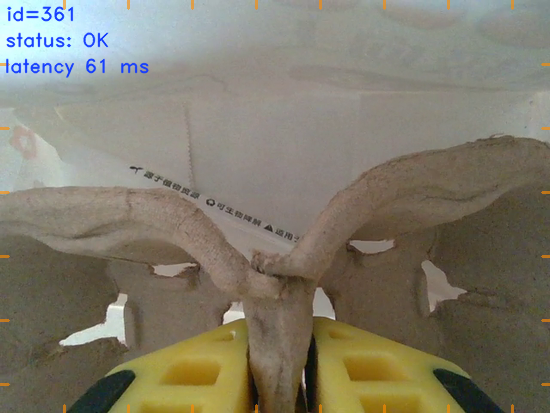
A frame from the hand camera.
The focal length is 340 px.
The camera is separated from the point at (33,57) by 15 cm.
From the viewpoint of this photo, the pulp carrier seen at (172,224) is 7 cm away.
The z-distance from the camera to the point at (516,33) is 13 cm.
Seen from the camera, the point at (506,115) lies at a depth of 14 cm.
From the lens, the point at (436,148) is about 15 cm away.
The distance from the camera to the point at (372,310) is 12 cm.
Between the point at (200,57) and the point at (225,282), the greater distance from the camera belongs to the point at (200,57).
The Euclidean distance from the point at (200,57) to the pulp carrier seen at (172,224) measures 10 cm.
